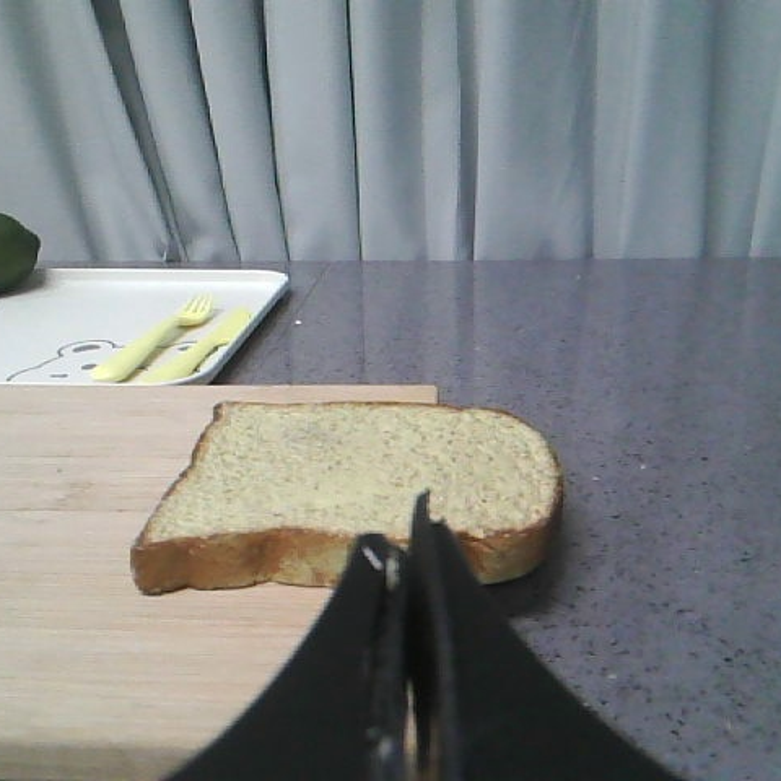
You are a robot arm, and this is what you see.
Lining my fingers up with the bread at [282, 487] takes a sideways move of 0.043 metres left.
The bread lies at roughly 0.285 metres from the camera.
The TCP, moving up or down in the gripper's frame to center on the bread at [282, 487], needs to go 0.068 metres down.
